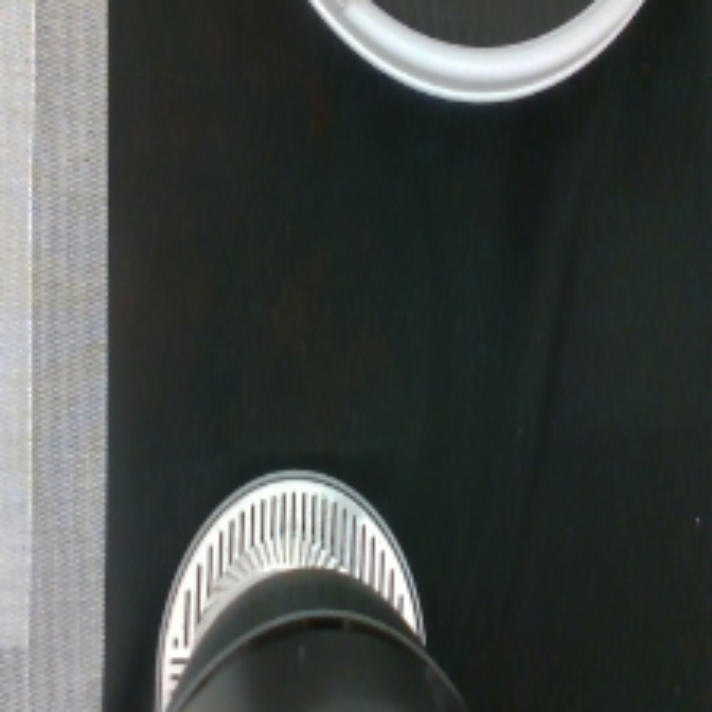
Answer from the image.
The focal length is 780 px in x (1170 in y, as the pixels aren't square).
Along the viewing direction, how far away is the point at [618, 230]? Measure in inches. 20
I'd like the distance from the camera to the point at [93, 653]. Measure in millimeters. 450
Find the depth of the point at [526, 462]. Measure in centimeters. 48
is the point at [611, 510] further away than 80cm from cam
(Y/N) N
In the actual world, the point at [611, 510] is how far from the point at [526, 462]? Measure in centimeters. 6
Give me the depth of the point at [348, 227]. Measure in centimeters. 48
